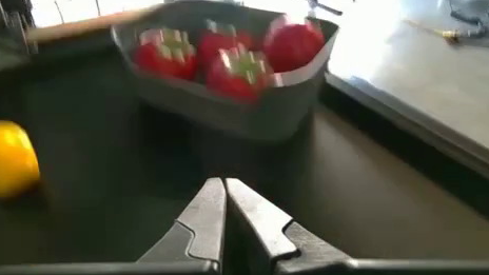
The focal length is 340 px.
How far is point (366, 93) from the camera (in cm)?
34.8
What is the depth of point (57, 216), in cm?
26.9
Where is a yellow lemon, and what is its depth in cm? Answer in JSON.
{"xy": [1, 159], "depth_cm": 26.7}
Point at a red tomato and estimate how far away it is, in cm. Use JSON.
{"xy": [293, 43], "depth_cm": 31.9}
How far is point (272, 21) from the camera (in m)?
0.374
